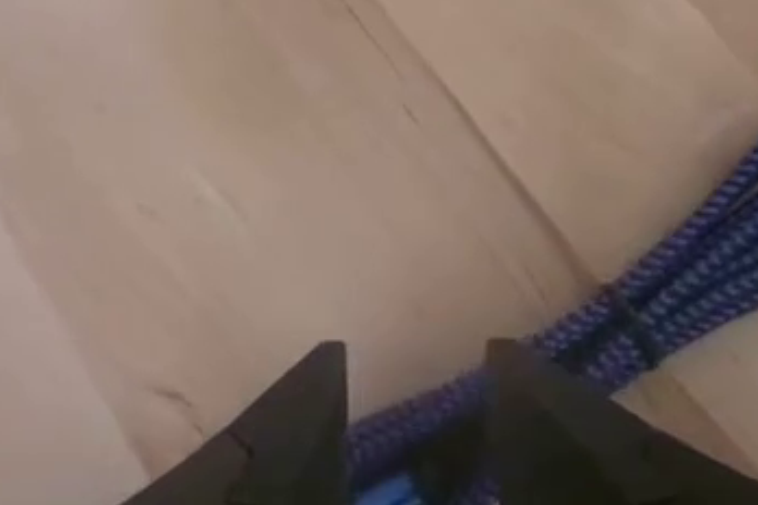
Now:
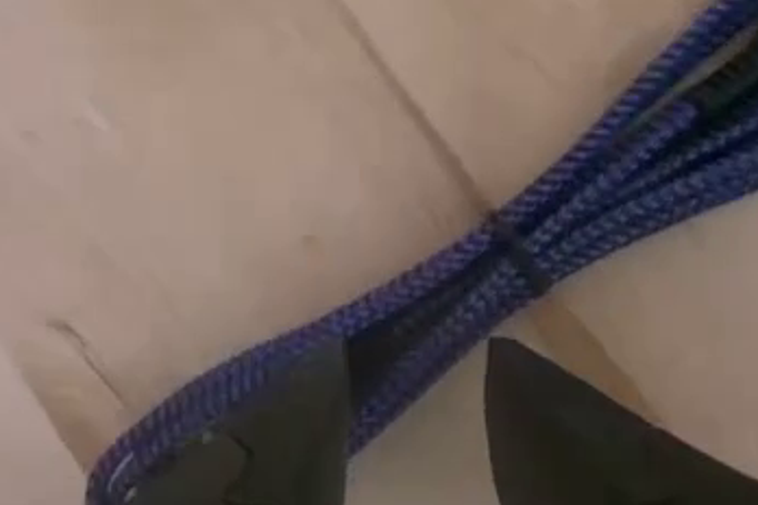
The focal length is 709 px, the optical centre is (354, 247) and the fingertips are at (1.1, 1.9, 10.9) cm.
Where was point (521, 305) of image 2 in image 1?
[634, 377]
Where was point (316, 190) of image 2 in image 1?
[424, 263]
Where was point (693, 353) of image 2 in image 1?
out of view
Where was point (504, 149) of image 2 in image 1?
[606, 228]
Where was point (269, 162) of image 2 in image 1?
[376, 235]
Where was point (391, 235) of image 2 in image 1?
[500, 308]
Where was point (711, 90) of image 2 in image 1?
out of view
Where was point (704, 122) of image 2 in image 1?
out of view
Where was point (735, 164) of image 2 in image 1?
out of view
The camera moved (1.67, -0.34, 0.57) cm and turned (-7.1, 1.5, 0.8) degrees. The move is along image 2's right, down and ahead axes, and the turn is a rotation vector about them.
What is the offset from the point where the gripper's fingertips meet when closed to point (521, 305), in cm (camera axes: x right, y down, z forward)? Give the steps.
Same point in image 1: (634, 377)
Lens distortion: small
Corrected for the turn = (634, 377) rotated by (7.1, -1.5, -0.8) degrees = (610, 283)
Disparity in x = 610 - 521 = 89 px
Pixels from centre = 610 - 354 = 256 px
Depth = (focal length * move right - pixels from centre * move ahead) / disparity = (709 * 1.67 - 256 * 0.57) / 89 = (1184.03 - 145.92) / 89 = 1038.11 / 89 = 11.7 cm
Right of the camera = (x - centre x) * depth / focal length = (521 - 354) * 11.7 / 709 = 2.8 cm
Down from the camera = (y - centre y) * depth / focal length = (305 - 247) * 11.7 / 709 = 1.0 cm
Offset = (right, down, depth) - fingertips = (2.8, 1.0, 11.7) - (1.1, 1.9, 10.9) = (1.7, -0.9, 0.8) cm
Between the fingers? maybe
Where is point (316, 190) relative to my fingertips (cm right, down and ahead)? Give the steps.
Same point in image 1: (424, 263)
Lens distortion: small
Corrected for the turn = (424, 263) rotated by (7.1, -1.5, -0.8) degrees = (405, 174)
Disparity in x = 405 - 316 = 89 px
Pixels from centre = 405 - 354 = 51 px
Depth = (focal length * move right - pixels from centre * move ahead) / disparity = (709 * 1.67 - 51 * 0.57) / 89 = (1184.03 - 29.07) / 89 = 1154.96 / 89 = 13.0 cm
Right of the camera = (x - centre x) * depth / focal length = (316 - 354) * 13.0 / 709 = -0.7 cm
Down from the camera = (y - centre y) * depth / focal length = (190 - 247) * 13.0 / 709 = -1.0 cm
Offset = (right, down, depth) - fingertips = (-0.7, -1.0, 13.0) - (1.1, 1.9, 10.9) = (-1.8, -2.9, 2.1) cm
Between the fingers? no
